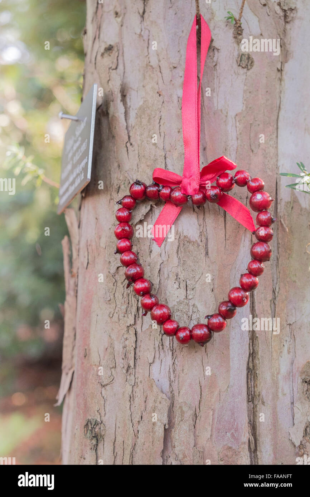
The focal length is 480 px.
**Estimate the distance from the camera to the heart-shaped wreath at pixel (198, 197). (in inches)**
about 12.5 in

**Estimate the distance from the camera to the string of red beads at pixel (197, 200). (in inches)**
about 12.5 in

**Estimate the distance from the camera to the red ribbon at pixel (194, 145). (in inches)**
about 12.6 in

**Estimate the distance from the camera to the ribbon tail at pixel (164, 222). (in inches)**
about 12.8 in

